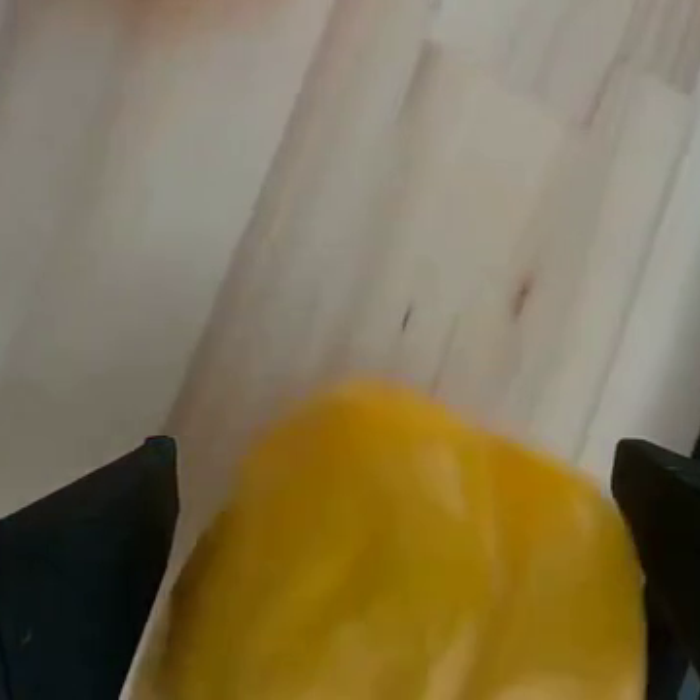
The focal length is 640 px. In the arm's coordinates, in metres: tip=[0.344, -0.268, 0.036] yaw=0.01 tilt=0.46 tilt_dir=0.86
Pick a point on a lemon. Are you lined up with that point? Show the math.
Lemon: pixel (399, 545)
Where the gripper would land: (409, 459)
Gap right in the picture ~ -0.005 m
Gap up in the picture ~ -0.012 m
Picture right, in the arm's axes = (cos(yaw), sin(yaw)) = (cos(0.01), sin(0.01)) = (1.000, 0.010)
Picture up, in the arm's axes = (-sin(yaw), cos(yaw)) = (-0.010, 1.000)
Move = gap right * picture right + gap up * picture up = -0.005 * (1.000, 0.010) + (-0.012) * (-0.010, 1.000) = (-0.005, -0.012) m
Goal = tip + move = (0.344, -0.268) + (-0.005, -0.012) = (0.339, -0.280) m
Length of the move = sqrt((-0.005)**2 + (-0.012)**2) = 0.013 m
Lined up (within 0.02 m)? 0.013 < 0.02, so yes
